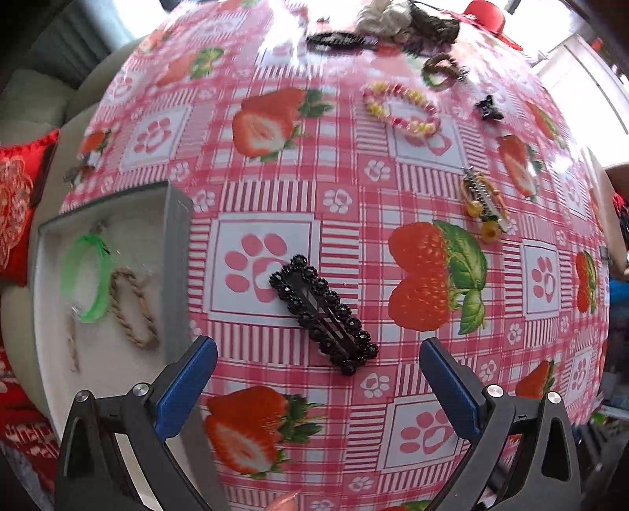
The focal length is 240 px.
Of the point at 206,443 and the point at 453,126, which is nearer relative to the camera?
the point at 206,443

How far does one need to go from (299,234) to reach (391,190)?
0.073 metres

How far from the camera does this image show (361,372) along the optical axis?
0.144m

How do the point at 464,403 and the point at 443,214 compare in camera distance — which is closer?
the point at 464,403

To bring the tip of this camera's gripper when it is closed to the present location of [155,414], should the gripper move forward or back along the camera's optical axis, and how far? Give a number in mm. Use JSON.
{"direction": "back", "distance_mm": 77}

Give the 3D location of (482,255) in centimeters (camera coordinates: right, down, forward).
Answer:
(12.8, -1.0, 15.6)

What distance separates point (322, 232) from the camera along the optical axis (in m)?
0.156

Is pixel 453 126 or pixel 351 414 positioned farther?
pixel 453 126

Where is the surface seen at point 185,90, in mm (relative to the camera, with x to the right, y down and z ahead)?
(-138, -187, 176)

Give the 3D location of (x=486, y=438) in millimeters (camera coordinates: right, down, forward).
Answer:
(48, 48, 43)

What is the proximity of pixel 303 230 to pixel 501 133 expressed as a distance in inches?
9.60

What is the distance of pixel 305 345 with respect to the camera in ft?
0.479

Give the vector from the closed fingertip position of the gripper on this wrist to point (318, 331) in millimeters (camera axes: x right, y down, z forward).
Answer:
(1, 3, 10)

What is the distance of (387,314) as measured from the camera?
150mm

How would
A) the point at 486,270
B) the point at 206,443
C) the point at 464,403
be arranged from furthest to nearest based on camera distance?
the point at 486,270 > the point at 206,443 > the point at 464,403

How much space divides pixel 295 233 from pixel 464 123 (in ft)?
0.660

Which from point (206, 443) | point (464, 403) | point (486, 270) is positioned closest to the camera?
point (464, 403)

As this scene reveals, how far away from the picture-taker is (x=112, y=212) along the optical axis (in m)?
0.140

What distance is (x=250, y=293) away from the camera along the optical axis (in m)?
0.150

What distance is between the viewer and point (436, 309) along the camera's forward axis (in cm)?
15.0

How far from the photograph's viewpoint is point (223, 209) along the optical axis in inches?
6.20

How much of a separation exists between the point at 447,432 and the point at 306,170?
22.7 centimetres

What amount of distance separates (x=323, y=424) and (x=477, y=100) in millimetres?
354

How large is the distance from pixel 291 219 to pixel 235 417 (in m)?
0.141

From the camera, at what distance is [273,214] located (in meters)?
0.157

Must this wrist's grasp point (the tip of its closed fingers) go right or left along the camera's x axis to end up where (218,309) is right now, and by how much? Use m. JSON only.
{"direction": "left", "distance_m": 0.064}

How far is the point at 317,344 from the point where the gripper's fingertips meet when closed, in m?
0.020
